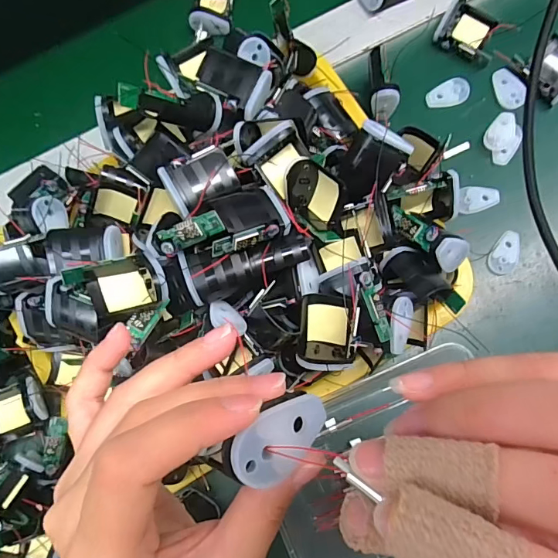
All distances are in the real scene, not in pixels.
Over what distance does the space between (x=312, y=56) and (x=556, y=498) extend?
1.181 feet

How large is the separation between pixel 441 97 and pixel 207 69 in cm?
20.6

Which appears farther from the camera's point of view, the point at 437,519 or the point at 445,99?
the point at 445,99

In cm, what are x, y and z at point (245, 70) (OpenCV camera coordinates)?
(-2.0, -12.7, 29.0)

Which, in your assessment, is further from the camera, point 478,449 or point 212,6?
point 212,6

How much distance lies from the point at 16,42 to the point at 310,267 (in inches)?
24.06

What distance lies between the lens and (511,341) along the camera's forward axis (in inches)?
13.14

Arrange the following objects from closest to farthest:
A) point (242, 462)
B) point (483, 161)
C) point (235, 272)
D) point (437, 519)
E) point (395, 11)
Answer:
point (437, 519)
point (242, 462)
point (235, 272)
point (483, 161)
point (395, 11)

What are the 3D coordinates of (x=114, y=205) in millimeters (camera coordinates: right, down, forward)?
(-113, -48, 310)

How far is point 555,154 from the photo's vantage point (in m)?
0.368

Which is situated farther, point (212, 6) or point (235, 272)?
point (212, 6)

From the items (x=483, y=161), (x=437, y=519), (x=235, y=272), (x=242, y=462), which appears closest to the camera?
(x=437, y=519)

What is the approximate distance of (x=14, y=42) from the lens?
64.4 centimetres

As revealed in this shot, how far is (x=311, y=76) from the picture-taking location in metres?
0.371

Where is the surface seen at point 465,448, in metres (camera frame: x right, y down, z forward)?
(0.043, 0.039, 0.092)

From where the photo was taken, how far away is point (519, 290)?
342 millimetres

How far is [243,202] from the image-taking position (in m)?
0.260

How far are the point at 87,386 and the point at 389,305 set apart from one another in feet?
0.573

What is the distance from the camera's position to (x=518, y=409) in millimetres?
92

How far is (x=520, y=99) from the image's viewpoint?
14.62 inches

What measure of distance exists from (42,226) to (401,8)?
34.8 centimetres

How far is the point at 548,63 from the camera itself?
14.09 inches

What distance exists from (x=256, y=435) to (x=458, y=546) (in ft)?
0.205
